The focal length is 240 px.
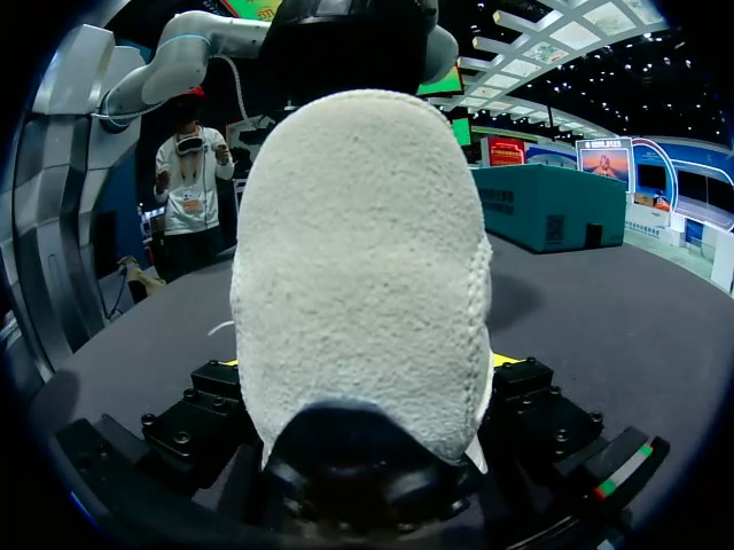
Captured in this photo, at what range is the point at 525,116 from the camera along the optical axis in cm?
477.9

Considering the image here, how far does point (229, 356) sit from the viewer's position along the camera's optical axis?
0.494 feet

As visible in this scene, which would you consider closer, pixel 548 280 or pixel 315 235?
pixel 315 235

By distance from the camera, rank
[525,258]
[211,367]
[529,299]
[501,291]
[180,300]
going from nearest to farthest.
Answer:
[211,367], [529,299], [501,291], [180,300], [525,258]

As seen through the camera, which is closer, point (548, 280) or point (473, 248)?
point (473, 248)

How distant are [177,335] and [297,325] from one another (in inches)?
8.65

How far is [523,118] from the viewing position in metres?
4.828

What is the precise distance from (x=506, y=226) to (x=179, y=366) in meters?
0.510

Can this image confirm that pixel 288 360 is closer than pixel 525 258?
Yes

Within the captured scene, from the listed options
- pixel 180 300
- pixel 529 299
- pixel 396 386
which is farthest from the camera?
pixel 180 300

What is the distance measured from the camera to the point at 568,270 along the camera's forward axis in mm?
245

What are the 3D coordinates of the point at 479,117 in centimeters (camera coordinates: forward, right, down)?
(501.7, 278.1, -377.3)

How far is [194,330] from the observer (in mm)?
183

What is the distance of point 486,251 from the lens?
54 millimetres

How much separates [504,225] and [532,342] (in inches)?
13.14

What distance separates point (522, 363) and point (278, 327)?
0.085 metres

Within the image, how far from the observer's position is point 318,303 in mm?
49

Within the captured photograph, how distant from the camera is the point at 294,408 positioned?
45 millimetres

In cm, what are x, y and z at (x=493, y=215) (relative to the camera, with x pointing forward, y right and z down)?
(45.3, 25.1, -9.8)

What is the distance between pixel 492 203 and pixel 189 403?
531mm

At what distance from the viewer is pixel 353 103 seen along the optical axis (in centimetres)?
5.0

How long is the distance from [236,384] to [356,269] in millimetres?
60

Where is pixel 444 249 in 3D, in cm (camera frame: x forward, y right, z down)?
(5.1, 1.6, -0.3)
